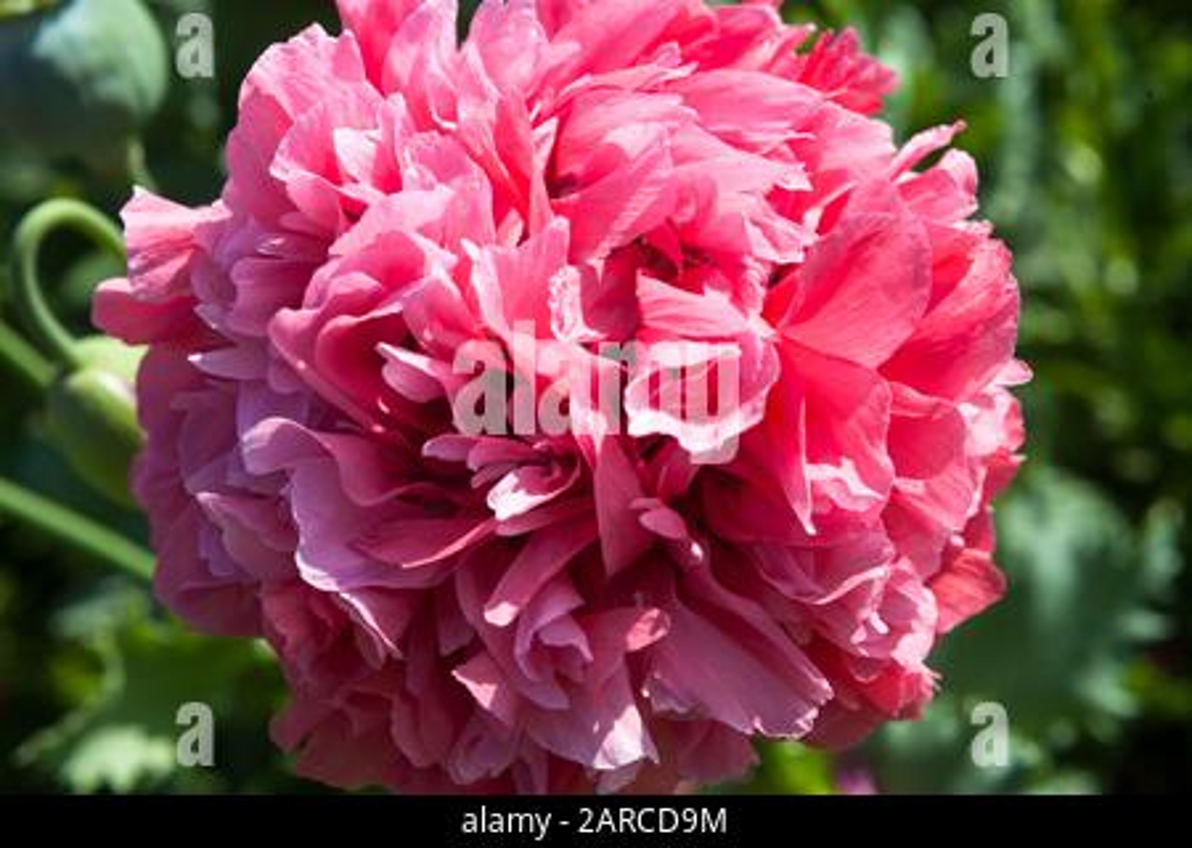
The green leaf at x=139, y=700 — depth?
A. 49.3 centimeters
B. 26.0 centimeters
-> A.
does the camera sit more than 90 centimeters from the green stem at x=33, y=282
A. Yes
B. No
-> B.
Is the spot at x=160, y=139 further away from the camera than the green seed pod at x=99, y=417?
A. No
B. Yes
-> B.
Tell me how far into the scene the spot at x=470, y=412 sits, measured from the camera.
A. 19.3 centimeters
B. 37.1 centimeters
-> B.
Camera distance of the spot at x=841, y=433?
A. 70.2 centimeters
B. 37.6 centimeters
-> B.
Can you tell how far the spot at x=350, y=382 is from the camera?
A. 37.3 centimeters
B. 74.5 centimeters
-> A.
